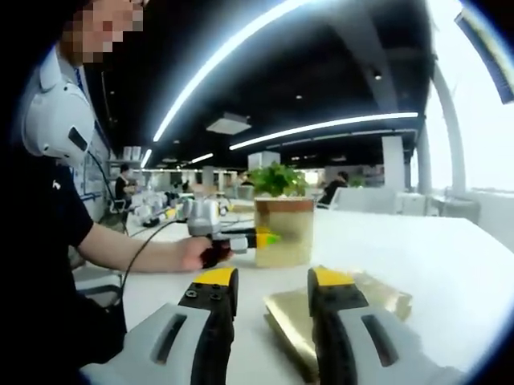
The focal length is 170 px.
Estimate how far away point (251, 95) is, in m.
2.997
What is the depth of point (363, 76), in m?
2.152
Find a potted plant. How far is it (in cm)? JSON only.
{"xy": [277, 178], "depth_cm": 98.1}
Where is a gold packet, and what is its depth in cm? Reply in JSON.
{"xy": [294, 315], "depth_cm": 14.4}
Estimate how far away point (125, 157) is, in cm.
409.0
